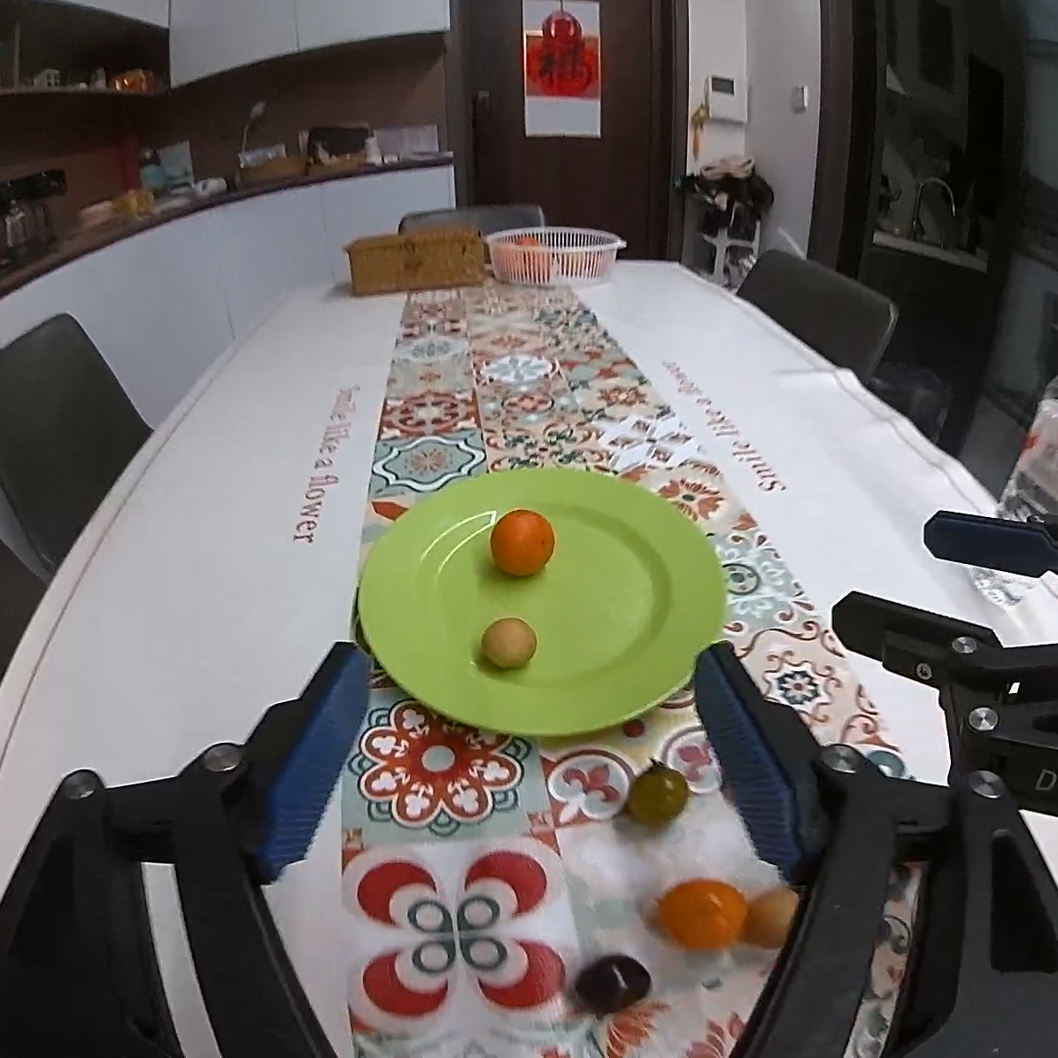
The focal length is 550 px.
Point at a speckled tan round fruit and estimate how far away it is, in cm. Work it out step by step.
Pixel: (510, 640)
Opposite edges: (490, 662), (528, 624)
Size in the image = √((528 - 490)² + (662 - 624)²) = 54 px
Physical size ≈ 2.8 cm
Depth = focal length × physical size / size in the image = 550 × 2.8 / 54 = 28.5 cm
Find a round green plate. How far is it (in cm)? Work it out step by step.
Pixel: (623, 608)
Opposite edges: (359, 602), (724, 602)
Size in the image = 724 - 359 = 365 px
Physical size ≈ 21.3 cm
Depth = focal length × physical size / size in the image = 550 × 21.3 / 365 = 32.1 cm
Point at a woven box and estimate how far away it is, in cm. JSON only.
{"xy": [421, 260], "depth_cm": 90.9}
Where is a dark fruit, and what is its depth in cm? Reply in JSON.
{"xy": [658, 796], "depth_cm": 20.8}
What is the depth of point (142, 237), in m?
1.066
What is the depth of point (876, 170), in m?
1.363
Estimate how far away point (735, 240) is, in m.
1.889
